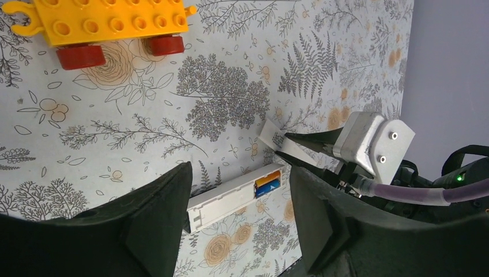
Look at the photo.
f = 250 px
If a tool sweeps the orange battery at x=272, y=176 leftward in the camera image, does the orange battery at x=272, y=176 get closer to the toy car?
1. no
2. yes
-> 2
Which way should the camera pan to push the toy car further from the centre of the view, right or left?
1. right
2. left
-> 1
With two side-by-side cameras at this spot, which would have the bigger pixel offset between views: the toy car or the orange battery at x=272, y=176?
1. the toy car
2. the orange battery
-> 1
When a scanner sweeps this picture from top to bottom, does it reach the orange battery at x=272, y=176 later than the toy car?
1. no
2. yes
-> 2
